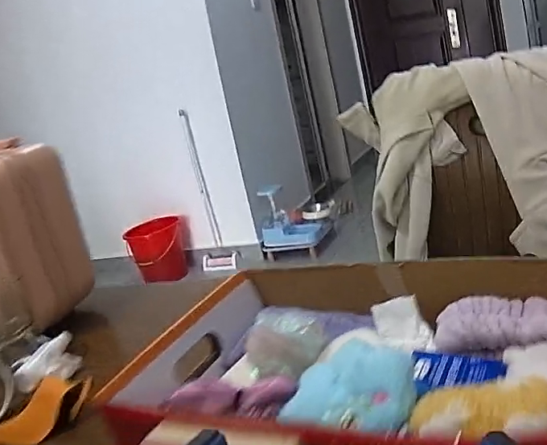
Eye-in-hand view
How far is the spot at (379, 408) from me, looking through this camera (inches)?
about 13 inches
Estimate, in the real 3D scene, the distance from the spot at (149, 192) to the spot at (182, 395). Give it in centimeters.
about 293 centimeters
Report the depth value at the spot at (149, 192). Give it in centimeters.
about 326 centimeters
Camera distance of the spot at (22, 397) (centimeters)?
about 57 centimeters
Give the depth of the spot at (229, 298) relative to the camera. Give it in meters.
about 0.54 meters
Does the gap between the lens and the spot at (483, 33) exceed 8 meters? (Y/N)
N
